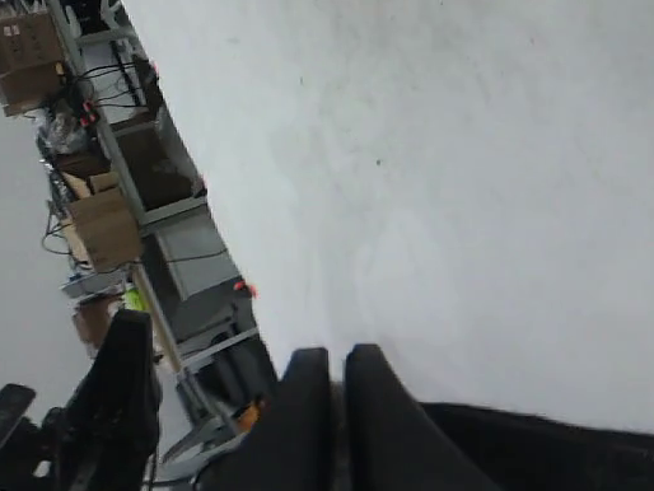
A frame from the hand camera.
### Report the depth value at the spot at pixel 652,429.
about 25.5 cm

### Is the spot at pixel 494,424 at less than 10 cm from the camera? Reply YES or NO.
NO

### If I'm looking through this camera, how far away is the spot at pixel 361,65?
about 35.1 cm

